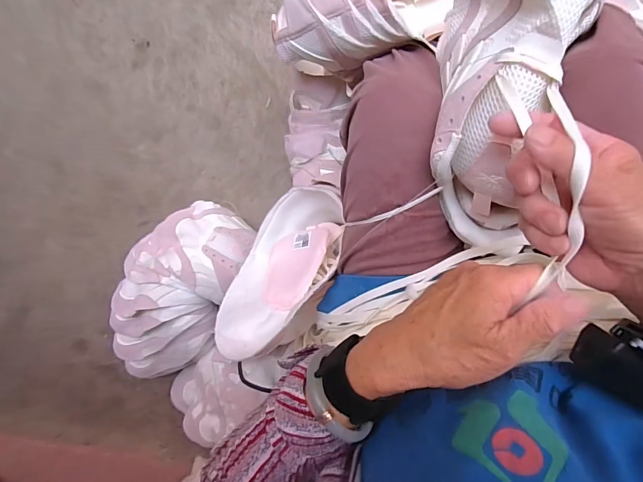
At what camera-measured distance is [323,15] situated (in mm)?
431

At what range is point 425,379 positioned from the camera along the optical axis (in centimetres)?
21.6

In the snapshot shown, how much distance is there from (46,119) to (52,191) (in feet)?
0.536

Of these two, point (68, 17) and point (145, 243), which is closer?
point (145, 243)

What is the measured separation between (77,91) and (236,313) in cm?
72.8

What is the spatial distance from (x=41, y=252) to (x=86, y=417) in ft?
1.345

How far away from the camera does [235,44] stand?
773 mm

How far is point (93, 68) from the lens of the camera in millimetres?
848

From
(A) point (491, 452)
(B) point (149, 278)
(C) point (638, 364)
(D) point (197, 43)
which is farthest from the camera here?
(D) point (197, 43)

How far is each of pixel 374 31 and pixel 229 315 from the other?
0.368 m

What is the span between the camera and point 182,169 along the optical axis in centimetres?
83.6

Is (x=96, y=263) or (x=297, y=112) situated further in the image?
(x=96, y=263)

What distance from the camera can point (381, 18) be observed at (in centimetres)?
41.8

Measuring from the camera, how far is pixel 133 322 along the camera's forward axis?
0.747m

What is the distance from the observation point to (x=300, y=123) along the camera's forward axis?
1.949 ft

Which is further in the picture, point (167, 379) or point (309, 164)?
point (167, 379)

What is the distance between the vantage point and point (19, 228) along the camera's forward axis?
0.941 m

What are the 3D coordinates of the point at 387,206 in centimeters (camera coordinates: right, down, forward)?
(6.1, -3.1, 33.6)

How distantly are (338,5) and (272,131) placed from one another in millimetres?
380

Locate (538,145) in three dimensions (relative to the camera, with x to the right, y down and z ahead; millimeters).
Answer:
(124, -55, 207)

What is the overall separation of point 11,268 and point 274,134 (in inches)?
28.28

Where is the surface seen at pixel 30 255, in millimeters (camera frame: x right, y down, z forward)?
(-674, 33, 946)

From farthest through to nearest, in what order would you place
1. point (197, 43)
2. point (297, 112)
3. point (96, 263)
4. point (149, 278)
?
point (96, 263), point (197, 43), point (149, 278), point (297, 112)
